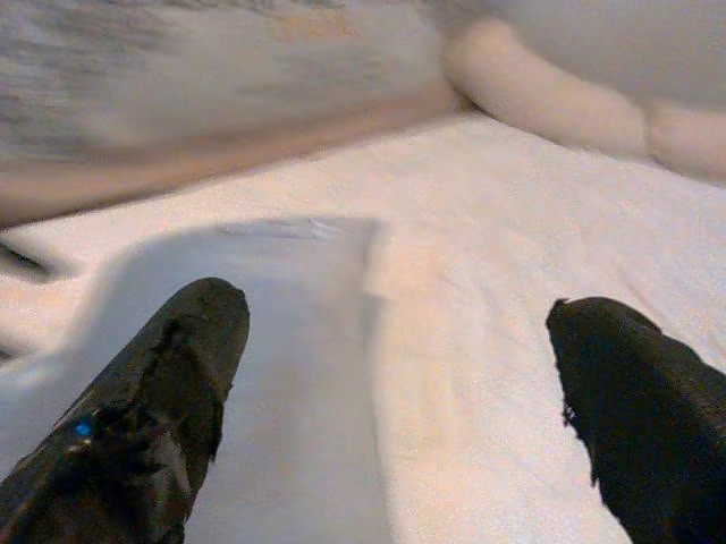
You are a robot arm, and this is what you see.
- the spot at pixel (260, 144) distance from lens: 849 mm
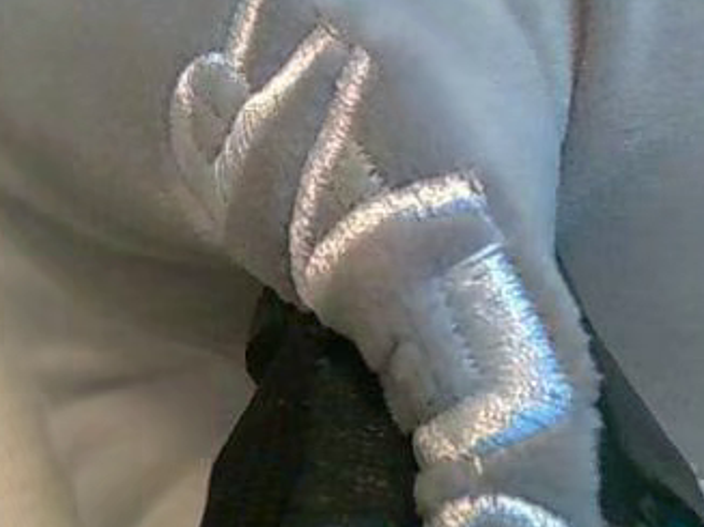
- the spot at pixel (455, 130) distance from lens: 67 mm
